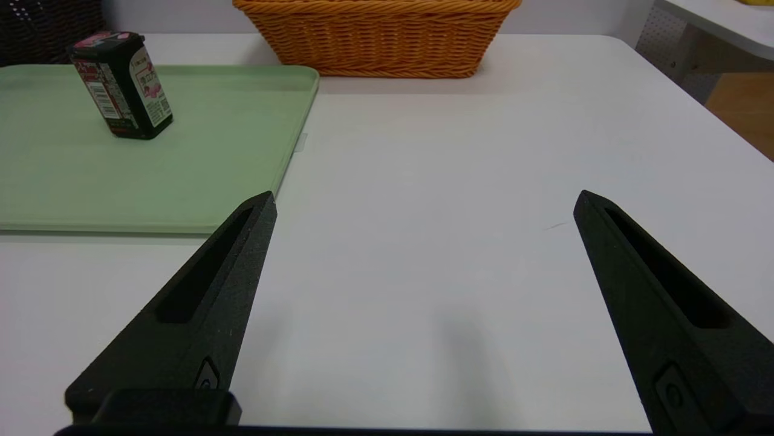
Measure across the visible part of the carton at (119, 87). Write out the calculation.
Real size: about 5.4 cm
Opposite edges: (93, 98), (156, 73)
Apparent size = sqrt((156 - 93)^2 + (98 - 73)^2) = 68 px
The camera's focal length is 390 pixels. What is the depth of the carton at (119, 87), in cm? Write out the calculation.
Distance from the camera = focal length * real size / apparent size = 390 * 5.4 / 68 = 31.0 cm
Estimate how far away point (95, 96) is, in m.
0.33
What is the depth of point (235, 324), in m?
0.09
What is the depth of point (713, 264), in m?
0.24
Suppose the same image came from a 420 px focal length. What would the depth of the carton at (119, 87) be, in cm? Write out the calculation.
Distance from the camera = focal length * real size / apparent size = 420 * 5.4 / 68 = 33.4 cm
